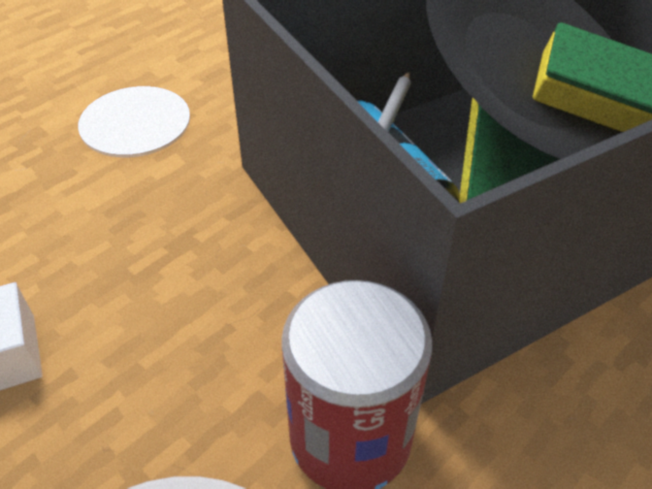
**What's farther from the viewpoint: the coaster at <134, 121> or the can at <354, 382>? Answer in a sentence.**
The more distant is the coaster.

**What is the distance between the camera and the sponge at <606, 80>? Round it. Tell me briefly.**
Looks like 18 inches.

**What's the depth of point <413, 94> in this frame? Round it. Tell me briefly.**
24 inches.

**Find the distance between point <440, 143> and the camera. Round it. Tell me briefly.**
24 inches, roughly.

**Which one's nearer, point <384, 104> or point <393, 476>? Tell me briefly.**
point <393, 476>

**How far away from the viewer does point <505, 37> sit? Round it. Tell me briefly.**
Looks like 19 inches.

